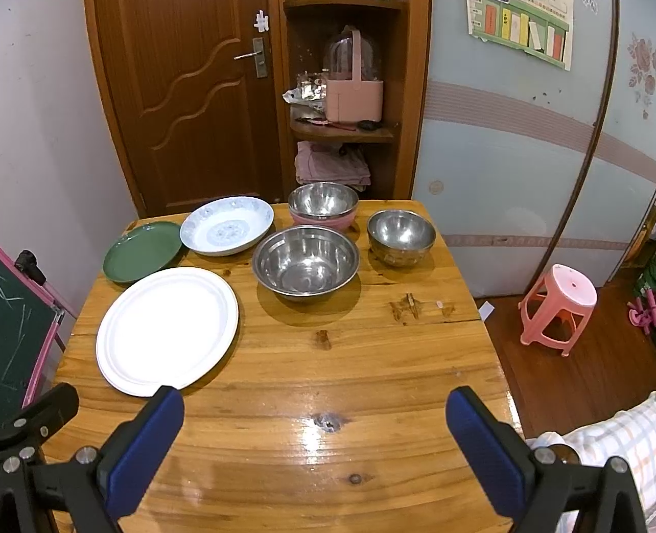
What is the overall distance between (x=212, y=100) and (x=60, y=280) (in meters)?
1.009

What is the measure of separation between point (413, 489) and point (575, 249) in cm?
145.4

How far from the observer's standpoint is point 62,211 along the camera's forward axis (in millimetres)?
877

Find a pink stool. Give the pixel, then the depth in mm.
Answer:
(558,308), 970 mm

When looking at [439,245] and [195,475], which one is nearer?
[195,475]

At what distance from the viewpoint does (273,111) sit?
1299mm

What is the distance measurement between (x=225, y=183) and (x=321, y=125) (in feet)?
2.604

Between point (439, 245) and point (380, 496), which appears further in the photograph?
point (439, 245)

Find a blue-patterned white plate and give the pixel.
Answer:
[227, 225]

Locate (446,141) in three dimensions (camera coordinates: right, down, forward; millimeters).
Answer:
(346, -371, 820)

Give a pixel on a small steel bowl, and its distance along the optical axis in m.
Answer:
[400,236], 0.501 m

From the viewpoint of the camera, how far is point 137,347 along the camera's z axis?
37.2cm

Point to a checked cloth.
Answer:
(646, 435)

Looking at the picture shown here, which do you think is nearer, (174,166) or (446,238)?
(446,238)

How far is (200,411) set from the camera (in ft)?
1.026

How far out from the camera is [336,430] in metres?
0.304

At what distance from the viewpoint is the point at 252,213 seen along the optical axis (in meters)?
0.590

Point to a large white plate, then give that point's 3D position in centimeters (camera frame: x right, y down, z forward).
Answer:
(167,329), at (-23.0, 8.7, 39.8)

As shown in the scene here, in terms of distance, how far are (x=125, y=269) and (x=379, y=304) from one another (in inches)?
17.87

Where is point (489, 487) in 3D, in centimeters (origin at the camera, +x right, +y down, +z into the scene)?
(5.1, 6.6, 6.9)

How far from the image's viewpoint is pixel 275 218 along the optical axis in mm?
597

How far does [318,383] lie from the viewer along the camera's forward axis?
1.137ft

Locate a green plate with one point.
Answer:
(143, 251)
